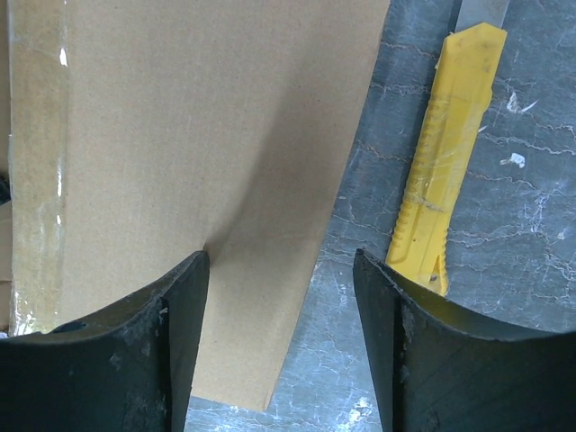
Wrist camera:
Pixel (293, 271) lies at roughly 6.0 inches from the camera.
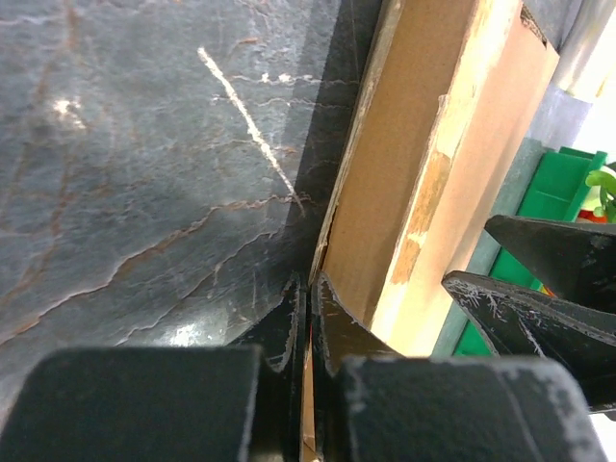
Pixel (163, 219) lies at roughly 3.8 inches from the camera.
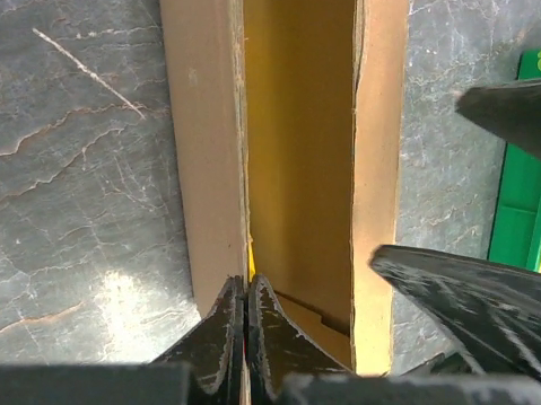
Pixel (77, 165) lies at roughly 9.4 inches from the camera.
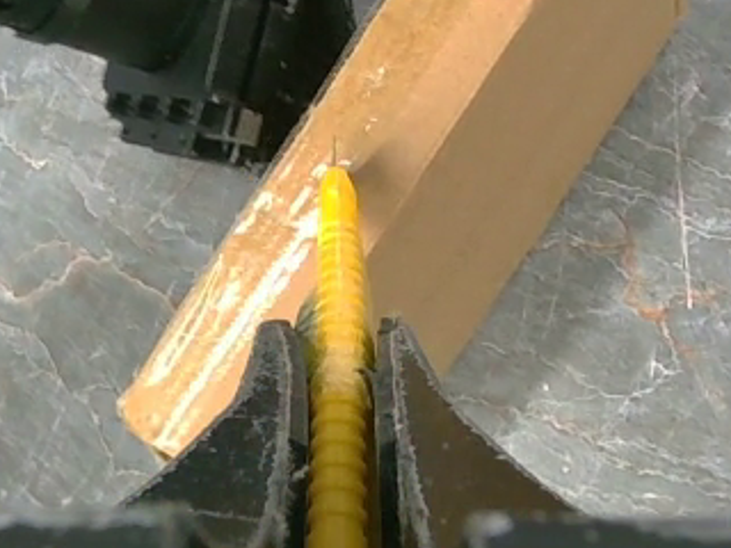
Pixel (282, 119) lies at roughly 10.7 inches from the camera.
